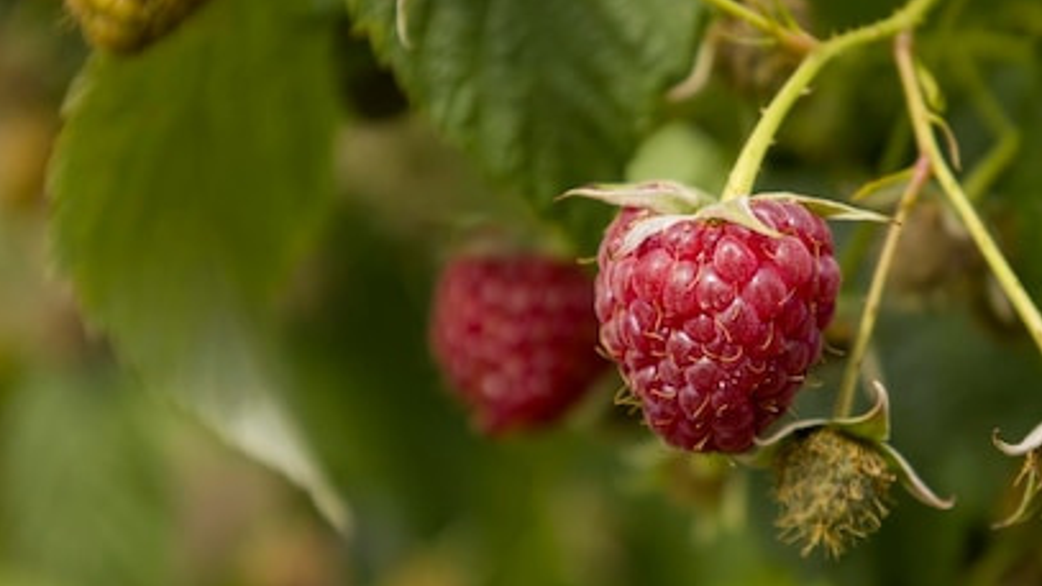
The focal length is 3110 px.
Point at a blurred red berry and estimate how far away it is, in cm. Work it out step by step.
Position in the image: (515, 336)
Endpoints: (482, 254), (549, 423)
Size in the image = sqrt((549 - 482)**2 + (423 - 254)**2) = 182 px
Physical size ~ 1.9 cm
Depth = focal length * physical size / size in the image = 3110 * 1.9 / 182 = 32.5 cm
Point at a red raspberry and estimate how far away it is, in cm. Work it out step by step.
Position in the image: (715, 318)
Endpoints: (649, 423), (787, 200)
Size in the image = sqrt((787 - 649)**2 + (423 - 200)**2) = 262 px
Physical size ~ 2.0 cm
Depth = focal length * physical size / size in the image = 3110 * 2.0 / 262 = 23.7 cm
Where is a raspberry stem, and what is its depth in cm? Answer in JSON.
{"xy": [981, 229], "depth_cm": 25.8}
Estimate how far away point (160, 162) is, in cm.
33.2
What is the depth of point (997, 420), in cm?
32.9
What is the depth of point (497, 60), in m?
0.287
